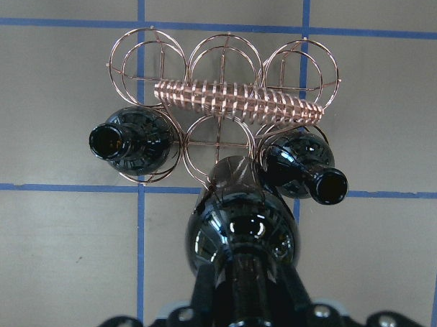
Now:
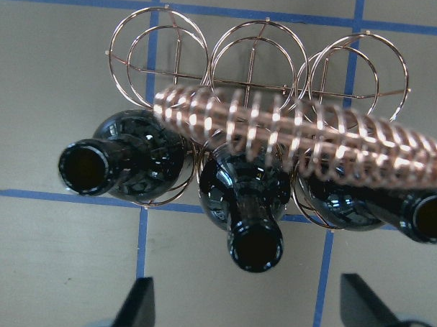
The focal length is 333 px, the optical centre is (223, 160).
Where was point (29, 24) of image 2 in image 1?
[36, 45]
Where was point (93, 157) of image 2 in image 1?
[113, 133]
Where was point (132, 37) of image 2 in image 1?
[125, 52]
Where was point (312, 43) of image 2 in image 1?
[270, 48]
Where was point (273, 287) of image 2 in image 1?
hidden
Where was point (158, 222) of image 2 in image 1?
[153, 203]
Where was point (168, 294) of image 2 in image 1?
[166, 264]
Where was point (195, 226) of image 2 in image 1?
[185, 205]
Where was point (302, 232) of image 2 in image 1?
hidden
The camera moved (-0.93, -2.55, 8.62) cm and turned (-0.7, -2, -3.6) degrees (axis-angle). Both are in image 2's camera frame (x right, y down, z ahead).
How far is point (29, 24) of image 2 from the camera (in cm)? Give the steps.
In image 1: (36, 45)
Lens distortion: small
With the camera's turn undone = (36, 45) rotated by (0.7, 2, 3.6) degrees = (58, 32)
Shift in x = 58 − 29 = 29 px
Pixels from centre = 58 − 223 = -165 px
Depth = (focal length × move right − pixels from centre × move ahead) / shift = (333 × (-0.93) − (-165) × 8.62) / 29 = (-309.69 − (-1422.3)) / 29 = 1112.61 / 29 = 38.4 cm
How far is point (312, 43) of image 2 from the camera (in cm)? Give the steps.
In image 1: (270, 48)
Lens distortion: small
With the camera's turn undone = (270, 48) rotated by (0.7, 2, 3.6) degrees = (289, 46)
Shift in x = 289 − 312 = -23 px
Pixels from centre = 289 − 223 = 66 px
Depth = (focal length × move right − pixels from centre × move ahead) / shift = (333 × (-0.93) − 66 × 8.62) / (-23) = (-309.69 − 568.92) / (-23) = -878.61 / (-23) = 38.2 cm
